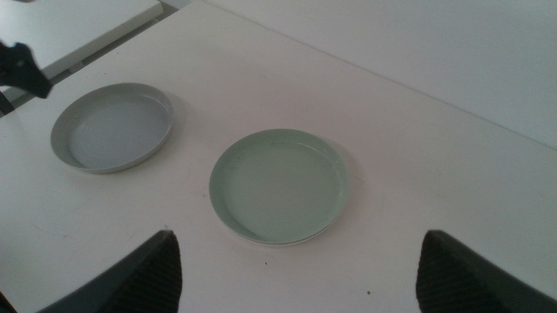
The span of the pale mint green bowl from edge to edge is 7.3 inches.
